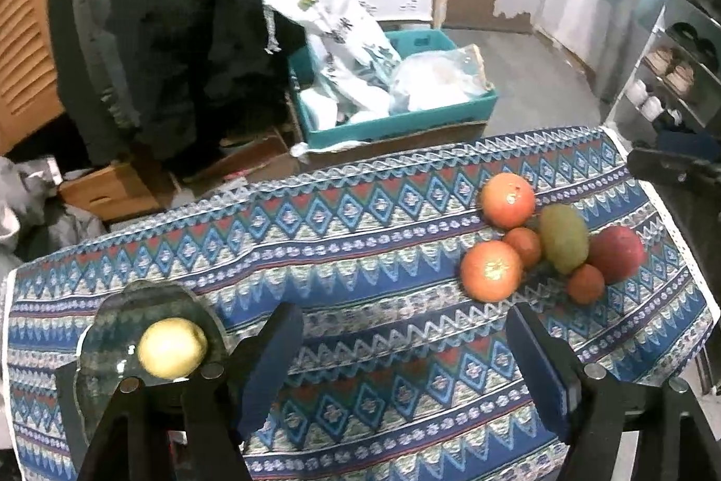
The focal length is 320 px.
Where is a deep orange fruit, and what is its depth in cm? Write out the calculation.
Pixel: (489, 269)
Edge pixels: (491, 241), (491, 302)
Size in pixels = 302 - 241 = 61 px
Physical size ≈ 6.2 cm
Distance = focal length × physical size / size in pixels = 320 × 6.2 / 61 = 32.5 cm
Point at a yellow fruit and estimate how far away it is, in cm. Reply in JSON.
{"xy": [562, 229], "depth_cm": 32.4}
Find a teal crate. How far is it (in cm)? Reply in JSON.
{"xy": [409, 43], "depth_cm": 65.1}
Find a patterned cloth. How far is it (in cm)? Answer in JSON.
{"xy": [403, 425], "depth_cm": 24.5}
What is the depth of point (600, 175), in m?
0.442
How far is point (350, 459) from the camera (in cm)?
21.3
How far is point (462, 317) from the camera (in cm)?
31.9
